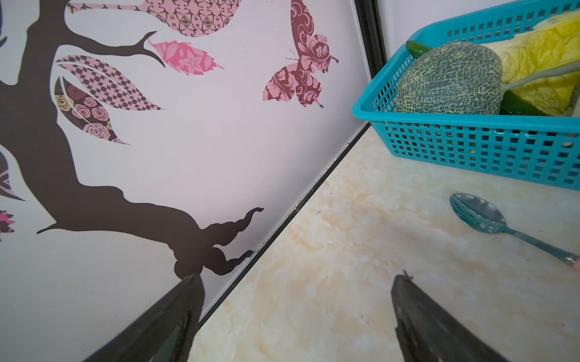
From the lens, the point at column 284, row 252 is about 31 centimeters away.
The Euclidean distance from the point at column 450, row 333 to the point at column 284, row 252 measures 26 centimeters.
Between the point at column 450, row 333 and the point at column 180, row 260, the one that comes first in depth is the point at column 450, row 333.
